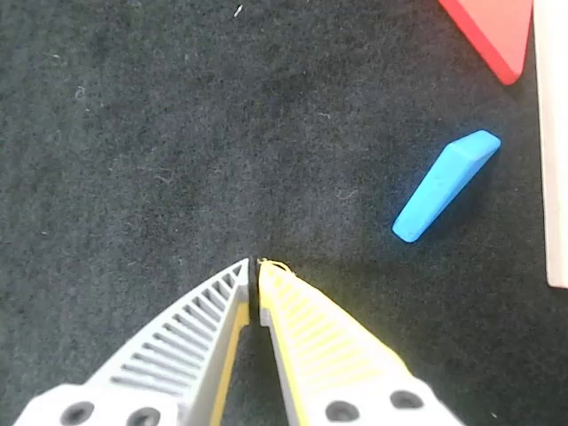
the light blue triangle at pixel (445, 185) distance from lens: 12.3 cm.
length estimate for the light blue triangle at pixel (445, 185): 4.6 cm.
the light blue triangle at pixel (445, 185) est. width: 1.2 cm.
